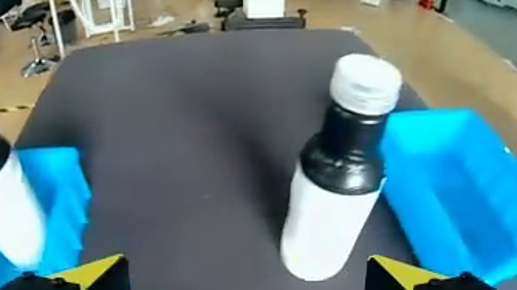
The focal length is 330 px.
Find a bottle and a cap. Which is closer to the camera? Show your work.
Bottle: pixel (336, 183), depth ≈ 20.5 cm
Cap: pixel (364, 87), depth ≈ 17.0 cm
Depths: 17.0 < 20.5
Closer to the camera: cap
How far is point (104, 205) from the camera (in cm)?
33.4
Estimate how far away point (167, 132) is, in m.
0.434
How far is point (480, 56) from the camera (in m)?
2.721
